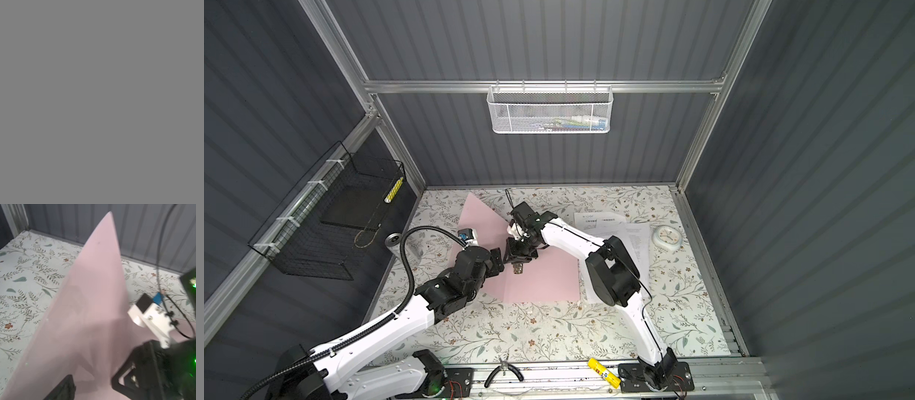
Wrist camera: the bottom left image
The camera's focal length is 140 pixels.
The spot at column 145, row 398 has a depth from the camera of 14.9 cm.
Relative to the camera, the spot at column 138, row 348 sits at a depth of 17.5 cm.
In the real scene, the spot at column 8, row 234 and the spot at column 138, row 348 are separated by 62.5 cm, point to point.
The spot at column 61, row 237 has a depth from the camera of 61.2 cm.
